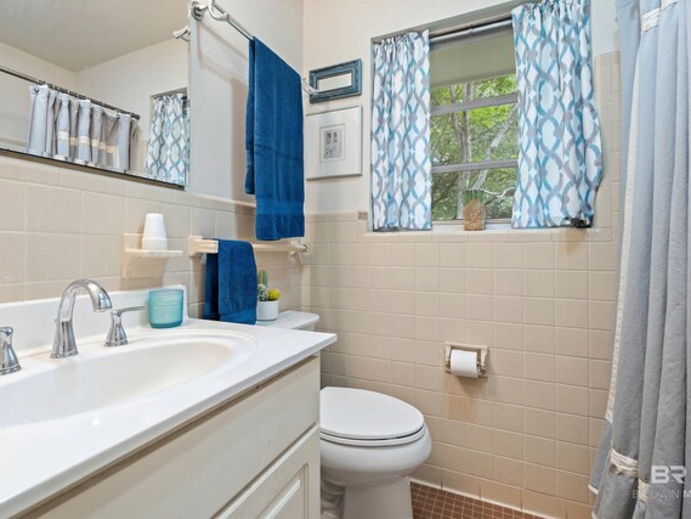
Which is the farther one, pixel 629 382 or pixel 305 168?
pixel 305 168

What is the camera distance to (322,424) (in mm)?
1160

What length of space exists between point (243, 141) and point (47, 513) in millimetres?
1283

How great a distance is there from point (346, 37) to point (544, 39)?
0.86 m

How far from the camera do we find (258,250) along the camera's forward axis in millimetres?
1442

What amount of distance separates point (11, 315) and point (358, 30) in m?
1.69

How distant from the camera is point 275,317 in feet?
4.66

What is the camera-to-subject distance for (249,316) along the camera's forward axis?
125 centimetres

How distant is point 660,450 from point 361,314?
106cm

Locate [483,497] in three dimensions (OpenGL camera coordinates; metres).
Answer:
(0.56, -0.96, -1.41)

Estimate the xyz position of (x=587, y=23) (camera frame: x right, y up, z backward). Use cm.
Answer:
(89, 87, -130)

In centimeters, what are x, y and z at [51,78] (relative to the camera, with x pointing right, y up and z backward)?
(-67, 41, -79)

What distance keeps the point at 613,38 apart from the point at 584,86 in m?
0.18

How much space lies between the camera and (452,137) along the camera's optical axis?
1.65 metres

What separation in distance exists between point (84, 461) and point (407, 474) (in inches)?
39.4

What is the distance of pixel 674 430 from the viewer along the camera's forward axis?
0.86 meters

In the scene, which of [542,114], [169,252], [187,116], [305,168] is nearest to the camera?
[169,252]

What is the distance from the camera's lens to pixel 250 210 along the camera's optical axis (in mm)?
1443

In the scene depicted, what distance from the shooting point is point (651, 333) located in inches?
36.3

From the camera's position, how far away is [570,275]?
1280 millimetres

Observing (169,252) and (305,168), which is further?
(305,168)

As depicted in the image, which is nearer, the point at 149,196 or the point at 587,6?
the point at 149,196

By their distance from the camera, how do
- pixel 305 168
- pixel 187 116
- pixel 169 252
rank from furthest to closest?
pixel 305 168 → pixel 187 116 → pixel 169 252
